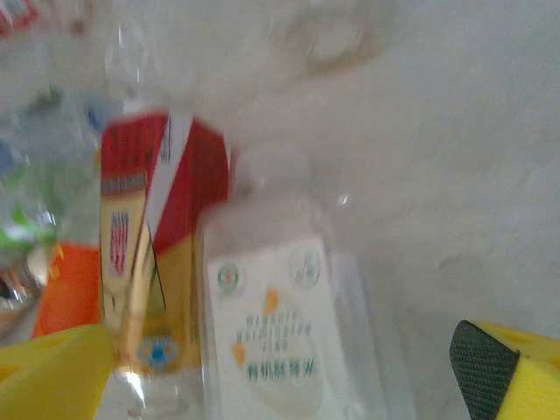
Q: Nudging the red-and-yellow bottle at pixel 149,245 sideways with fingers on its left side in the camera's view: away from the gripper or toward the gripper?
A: toward the gripper
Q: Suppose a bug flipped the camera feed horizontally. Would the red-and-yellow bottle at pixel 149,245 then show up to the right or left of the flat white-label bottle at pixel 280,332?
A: right
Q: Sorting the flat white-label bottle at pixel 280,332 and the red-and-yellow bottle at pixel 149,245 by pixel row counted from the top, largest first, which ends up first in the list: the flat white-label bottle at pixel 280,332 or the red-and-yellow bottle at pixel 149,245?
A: the flat white-label bottle
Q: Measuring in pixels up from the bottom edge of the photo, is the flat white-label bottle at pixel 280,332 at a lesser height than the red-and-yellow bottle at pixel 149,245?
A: yes
